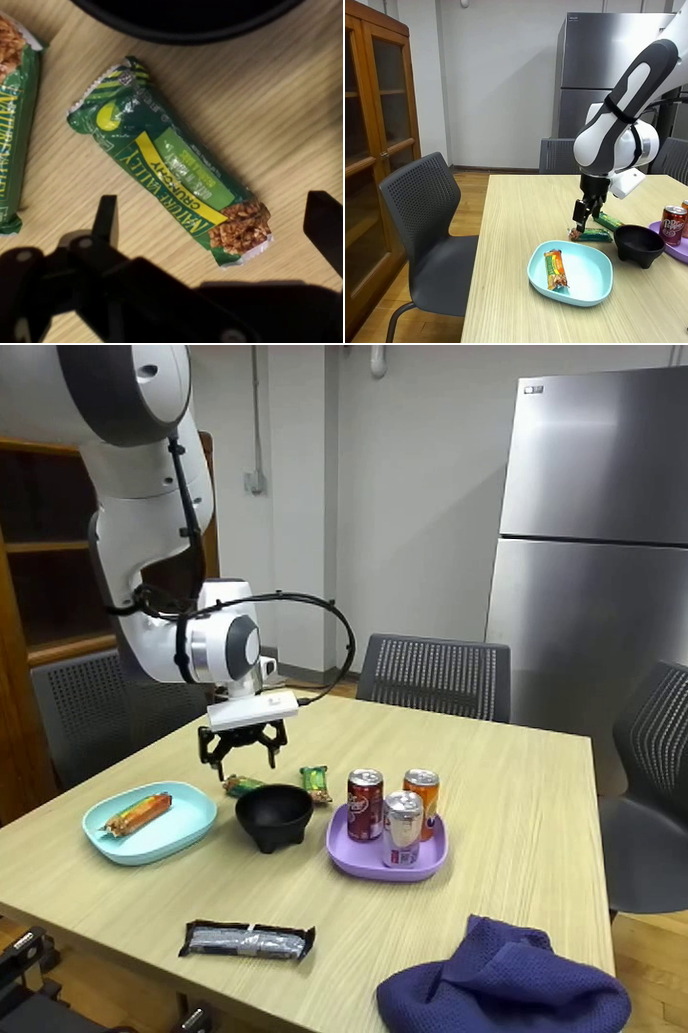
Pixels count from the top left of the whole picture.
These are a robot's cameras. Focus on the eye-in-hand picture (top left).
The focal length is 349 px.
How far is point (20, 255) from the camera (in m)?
0.11
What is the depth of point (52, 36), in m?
0.18
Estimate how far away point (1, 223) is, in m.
0.21
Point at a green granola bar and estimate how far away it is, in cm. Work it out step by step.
Position in the image: (168, 167)
Edge pixels: (93, 82), (258, 253)
Apparent span = √((258 - 93)² + (253 - 82)²) = 238 px
True span ≈ 13.3 cm
Depth = focal length · true span / apparent span = 349 · 13.3 / 238 = 19.5 cm
